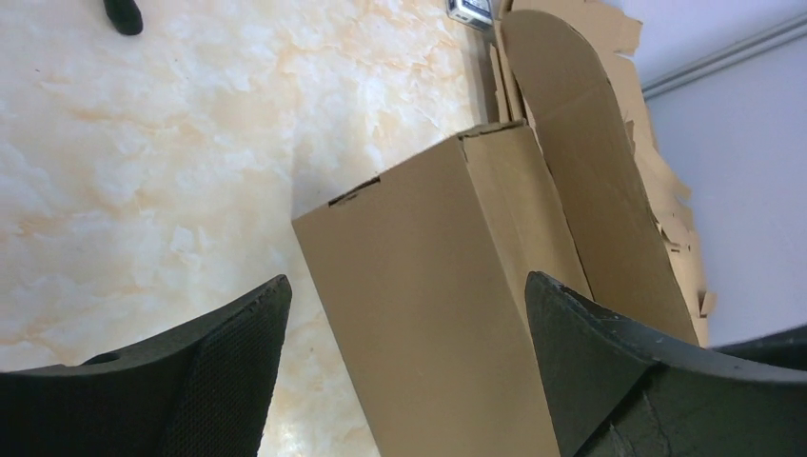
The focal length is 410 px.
<question>What lateral correction lines the TCP up with the box at x=427, y=243? (Unit: cm)</question>
<answer>right 0.9 centimeters</answer>
<question>Along the approach axis only, how far from the fingertips to the box at x=427, y=243? (Unit: cm)</question>
<answer>5.2 centimeters</answer>
